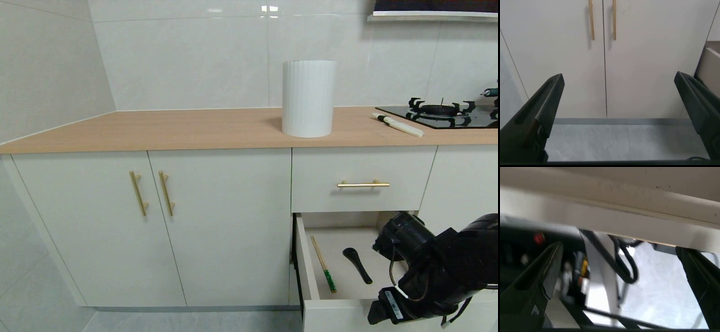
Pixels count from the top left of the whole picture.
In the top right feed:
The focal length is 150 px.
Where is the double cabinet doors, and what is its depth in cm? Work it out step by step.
Pixel: (646, 54)
Endpoints: (513, 58), (699, 58)
Apparent span = 699 - 513 = 186 px
True span ≈ 74.1 cm
Depth = focal length * true span / apparent span = 150 * 74.1 / 186 = 59.8 cm
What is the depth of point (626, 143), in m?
0.803
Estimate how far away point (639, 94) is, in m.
0.706
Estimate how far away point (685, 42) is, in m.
0.556
